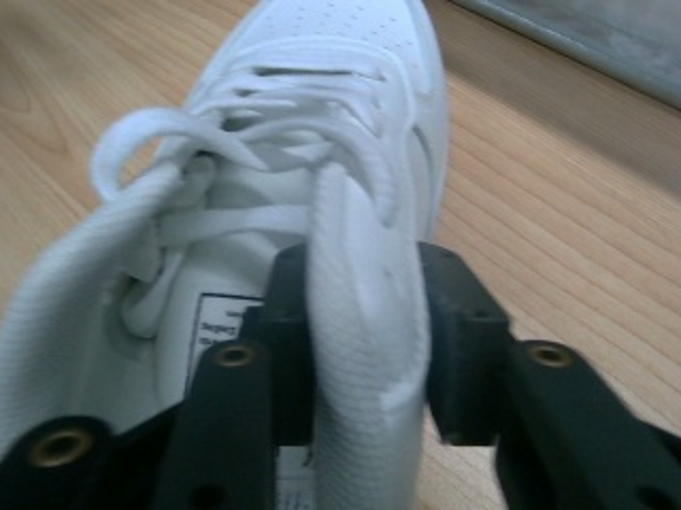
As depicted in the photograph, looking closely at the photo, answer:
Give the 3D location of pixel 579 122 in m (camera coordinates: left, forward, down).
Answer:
(-0.107, 0.210, -0.060)

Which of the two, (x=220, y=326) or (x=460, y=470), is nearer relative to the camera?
(x=220, y=326)

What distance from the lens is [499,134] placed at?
20.8 centimetres

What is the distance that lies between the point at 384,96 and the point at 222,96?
1.73 inches

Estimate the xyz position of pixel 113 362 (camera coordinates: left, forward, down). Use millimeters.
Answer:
(53, 106, 25)

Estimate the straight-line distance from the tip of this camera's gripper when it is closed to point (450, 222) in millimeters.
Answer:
88

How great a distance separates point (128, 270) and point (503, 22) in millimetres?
226

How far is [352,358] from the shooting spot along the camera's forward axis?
0.240 ft

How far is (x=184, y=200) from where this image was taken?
0.116 meters

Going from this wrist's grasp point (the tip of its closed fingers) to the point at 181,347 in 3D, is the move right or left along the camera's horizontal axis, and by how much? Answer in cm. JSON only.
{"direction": "left", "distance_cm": 4.2}

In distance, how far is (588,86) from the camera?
21.9 cm

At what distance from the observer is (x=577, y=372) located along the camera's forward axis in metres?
0.067

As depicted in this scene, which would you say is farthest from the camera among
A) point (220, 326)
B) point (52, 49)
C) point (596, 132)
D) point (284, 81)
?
point (52, 49)

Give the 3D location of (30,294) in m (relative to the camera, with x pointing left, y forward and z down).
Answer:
(0.055, 0.081, 0.007)

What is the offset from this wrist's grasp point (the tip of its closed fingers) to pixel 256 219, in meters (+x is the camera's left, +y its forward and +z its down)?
(0.026, 0.001, -0.015)

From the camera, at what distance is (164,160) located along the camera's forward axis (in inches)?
4.22

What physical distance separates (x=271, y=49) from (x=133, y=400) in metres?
0.107

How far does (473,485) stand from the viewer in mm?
145

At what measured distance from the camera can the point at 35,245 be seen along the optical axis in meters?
0.192

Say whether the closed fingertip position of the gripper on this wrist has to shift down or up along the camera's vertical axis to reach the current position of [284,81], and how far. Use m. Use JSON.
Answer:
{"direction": "up", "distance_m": 0.054}

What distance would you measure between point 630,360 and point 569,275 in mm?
35

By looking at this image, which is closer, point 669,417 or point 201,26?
point 669,417

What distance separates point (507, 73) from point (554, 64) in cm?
2.3

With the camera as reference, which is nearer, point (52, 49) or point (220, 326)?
point (220, 326)

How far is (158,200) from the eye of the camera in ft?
0.319

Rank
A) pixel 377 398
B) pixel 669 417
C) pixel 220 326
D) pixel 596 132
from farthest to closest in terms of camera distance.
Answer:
1. pixel 596 132
2. pixel 669 417
3. pixel 220 326
4. pixel 377 398
